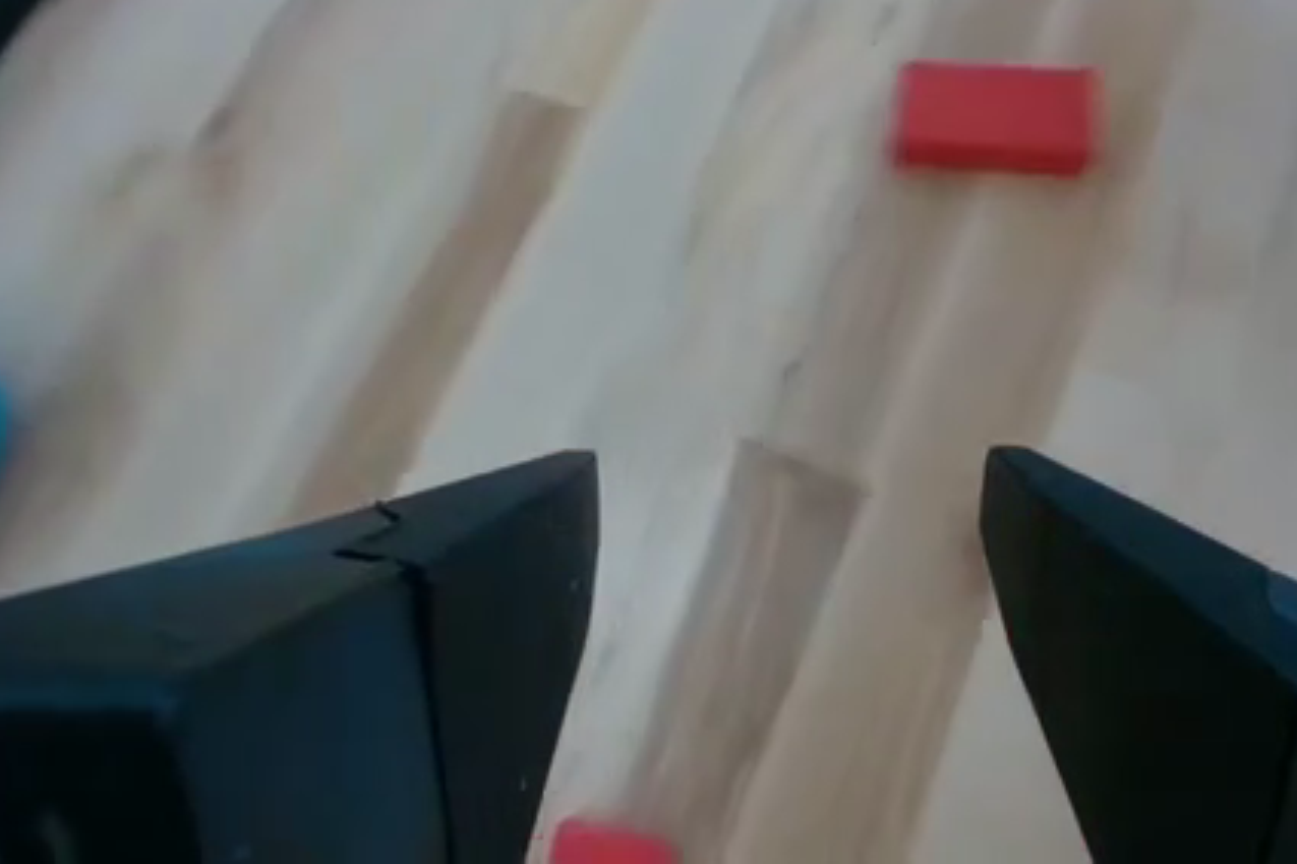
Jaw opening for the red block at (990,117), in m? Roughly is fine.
Looks like 0.03 meters.
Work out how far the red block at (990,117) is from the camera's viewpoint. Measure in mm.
Looks like 312 millimeters.
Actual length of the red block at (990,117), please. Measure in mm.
Roughly 61 millimeters.
